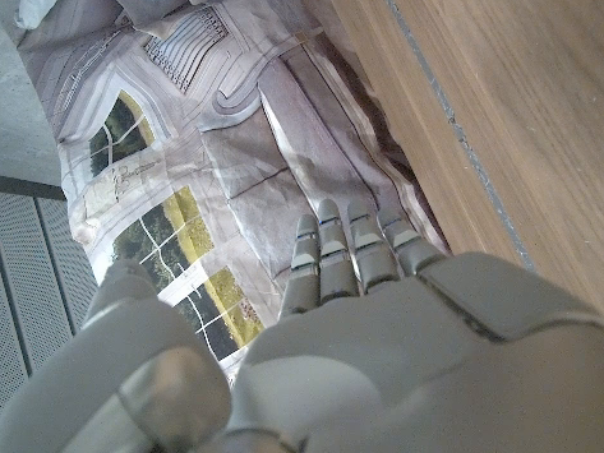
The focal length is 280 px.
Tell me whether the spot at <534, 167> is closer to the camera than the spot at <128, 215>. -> yes
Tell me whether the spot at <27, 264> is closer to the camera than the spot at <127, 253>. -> no
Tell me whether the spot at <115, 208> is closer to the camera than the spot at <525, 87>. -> no
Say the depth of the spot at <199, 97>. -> 70.3 cm
